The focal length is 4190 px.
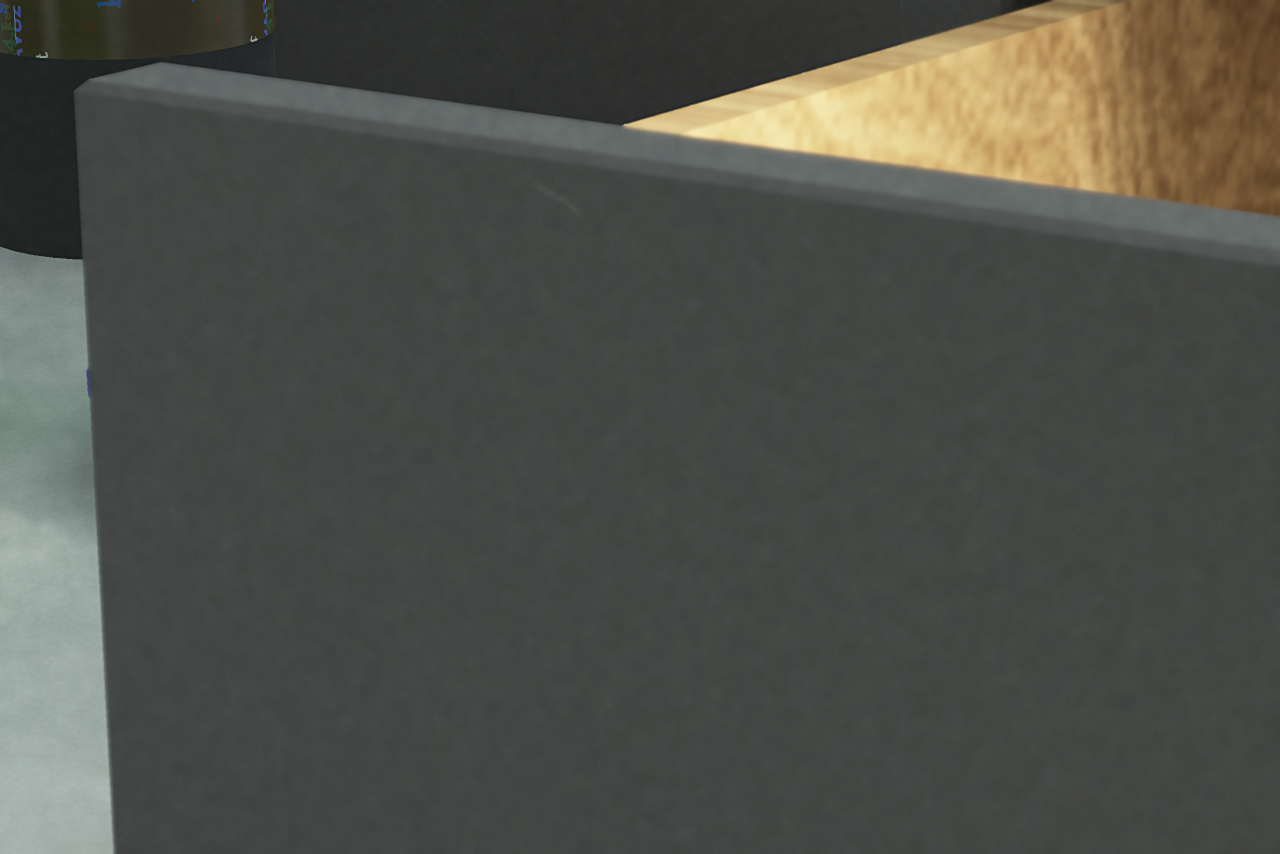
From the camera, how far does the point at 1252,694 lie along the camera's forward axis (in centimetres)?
33.2

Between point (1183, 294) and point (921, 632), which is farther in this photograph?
point (921, 632)

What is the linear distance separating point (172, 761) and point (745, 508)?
0.255 feet

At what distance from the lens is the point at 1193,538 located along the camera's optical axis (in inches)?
13.06

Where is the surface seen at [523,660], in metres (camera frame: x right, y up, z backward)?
(-0.010, -0.021, -0.377)

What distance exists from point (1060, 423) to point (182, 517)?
99 mm

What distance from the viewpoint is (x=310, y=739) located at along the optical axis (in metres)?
0.395

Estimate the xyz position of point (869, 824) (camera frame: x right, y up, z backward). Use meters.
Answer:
(0.020, -0.034, -0.358)

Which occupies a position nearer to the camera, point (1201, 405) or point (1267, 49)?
point (1201, 405)

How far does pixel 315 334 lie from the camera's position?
38.3cm

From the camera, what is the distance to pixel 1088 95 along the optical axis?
1.731 feet

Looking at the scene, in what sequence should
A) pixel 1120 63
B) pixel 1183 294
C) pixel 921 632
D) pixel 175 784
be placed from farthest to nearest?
pixel 1120 63 → pixel 175 784 → pixel 921 632 → pixel 1183 294

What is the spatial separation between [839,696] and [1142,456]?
0.039m

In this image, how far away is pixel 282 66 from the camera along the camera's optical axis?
46.47 inches

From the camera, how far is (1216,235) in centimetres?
32.7

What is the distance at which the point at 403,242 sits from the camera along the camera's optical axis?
1.227ft

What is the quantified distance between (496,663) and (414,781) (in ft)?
0.055

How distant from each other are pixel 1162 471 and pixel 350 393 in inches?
3.33

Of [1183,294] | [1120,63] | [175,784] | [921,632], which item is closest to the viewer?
[1183,294]

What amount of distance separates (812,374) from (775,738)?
0.109 ft

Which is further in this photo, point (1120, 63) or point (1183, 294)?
point (1120, 63)

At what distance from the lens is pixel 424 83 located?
3.880 ft

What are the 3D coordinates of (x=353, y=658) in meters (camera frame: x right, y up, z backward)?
(-0.027, -0.021, -0.389)
